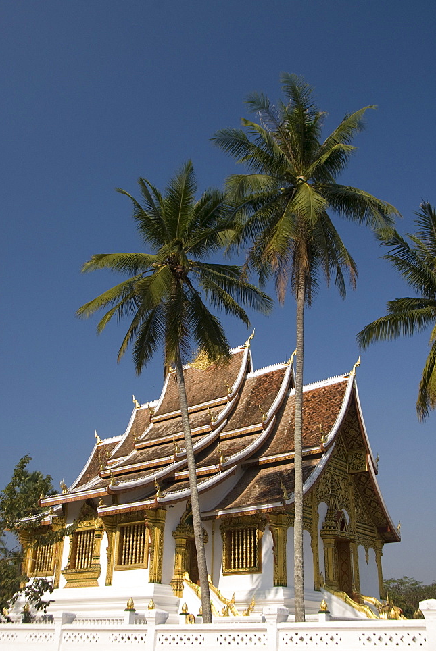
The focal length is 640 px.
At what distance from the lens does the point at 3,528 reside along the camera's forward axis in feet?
55.2

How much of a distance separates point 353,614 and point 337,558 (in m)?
2.39

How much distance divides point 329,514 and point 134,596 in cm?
593

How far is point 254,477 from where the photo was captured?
1855 centimetres

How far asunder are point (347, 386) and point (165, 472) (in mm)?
6245

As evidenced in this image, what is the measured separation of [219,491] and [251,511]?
2.13 meters

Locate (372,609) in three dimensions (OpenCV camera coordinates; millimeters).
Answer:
(4445, 8162, 18474)

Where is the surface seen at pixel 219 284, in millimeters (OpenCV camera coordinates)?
(33, -996, 15691)

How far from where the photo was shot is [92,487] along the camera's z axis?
19969 mm

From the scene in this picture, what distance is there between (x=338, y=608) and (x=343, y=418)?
5.21m

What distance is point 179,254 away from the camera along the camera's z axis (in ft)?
49.3

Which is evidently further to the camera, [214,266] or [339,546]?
[339,546]

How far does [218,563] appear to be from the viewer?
17246mm

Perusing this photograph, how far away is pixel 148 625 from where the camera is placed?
10.4 m

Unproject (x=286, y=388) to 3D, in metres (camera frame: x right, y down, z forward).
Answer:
(2.22, 2.06, 20.96)

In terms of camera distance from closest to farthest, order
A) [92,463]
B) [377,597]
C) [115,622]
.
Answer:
[115,622]
[377,597]
[92,463]

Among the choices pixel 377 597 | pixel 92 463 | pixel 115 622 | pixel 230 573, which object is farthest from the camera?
pixel 92 463

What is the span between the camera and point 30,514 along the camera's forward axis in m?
19.7

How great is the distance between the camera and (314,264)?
47.4 feet

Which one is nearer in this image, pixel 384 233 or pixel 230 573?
pixel 384 233

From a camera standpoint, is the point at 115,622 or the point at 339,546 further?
the point at 339,546

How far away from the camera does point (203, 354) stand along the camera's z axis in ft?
75.4

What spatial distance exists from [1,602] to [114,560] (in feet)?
10.9
